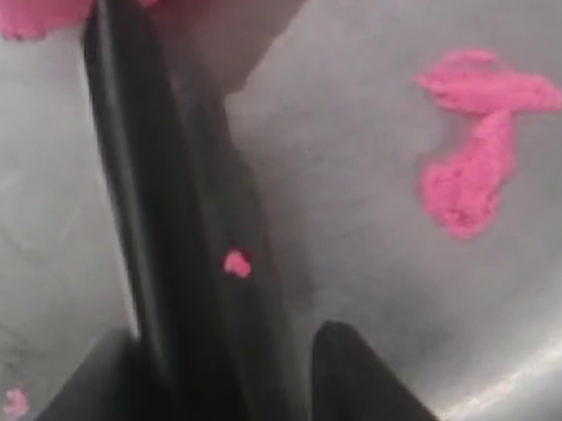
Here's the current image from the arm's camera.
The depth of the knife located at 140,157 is eleven centimetres.
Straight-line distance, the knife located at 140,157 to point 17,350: four centimetres.
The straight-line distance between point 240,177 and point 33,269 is four centimetres.
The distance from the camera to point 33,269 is thirteen centimetres.
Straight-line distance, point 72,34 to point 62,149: two centimetres.
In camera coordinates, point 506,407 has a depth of thirteen centimetres.
